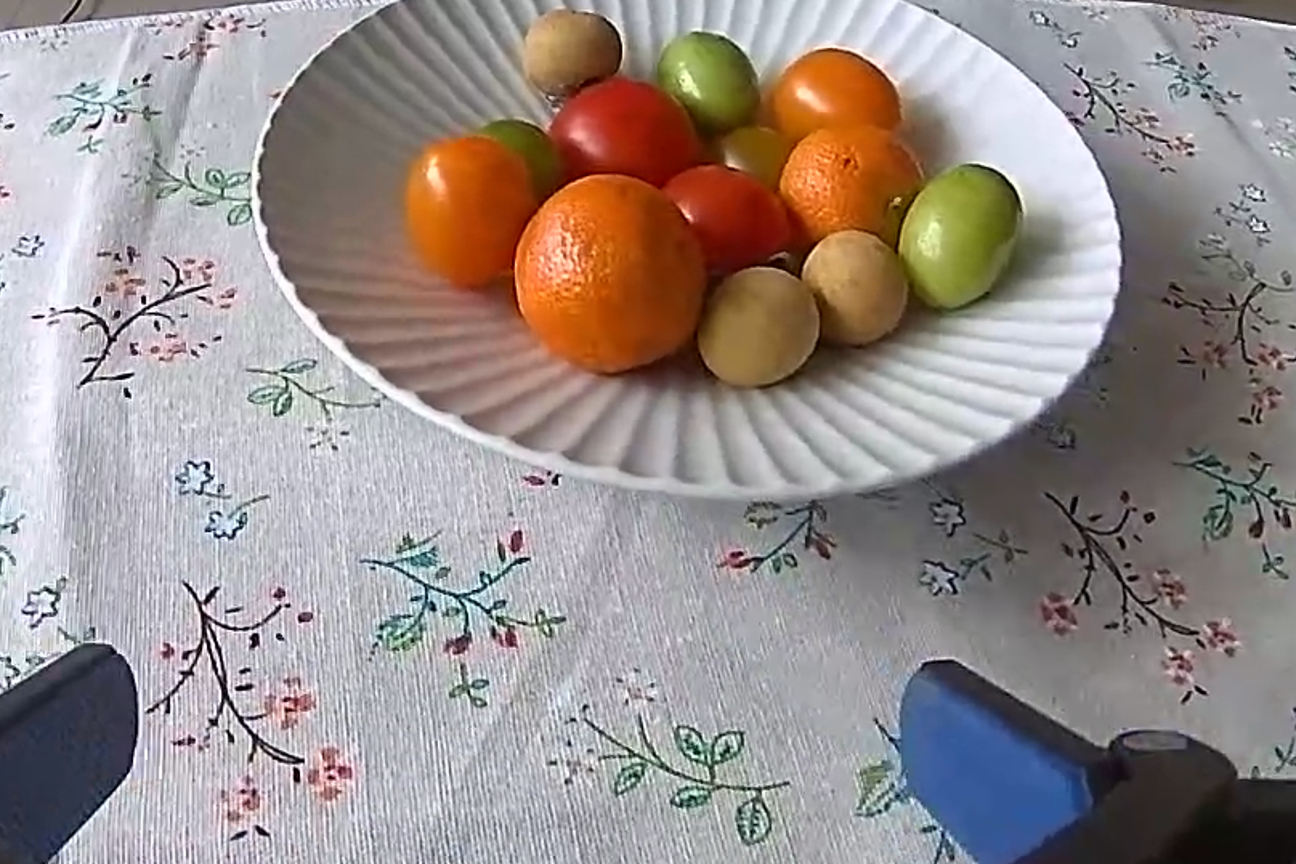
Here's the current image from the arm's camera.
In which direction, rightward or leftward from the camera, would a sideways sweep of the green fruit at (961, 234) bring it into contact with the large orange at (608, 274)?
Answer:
Leftward
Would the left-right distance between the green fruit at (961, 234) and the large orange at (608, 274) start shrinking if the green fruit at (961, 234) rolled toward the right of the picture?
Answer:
No
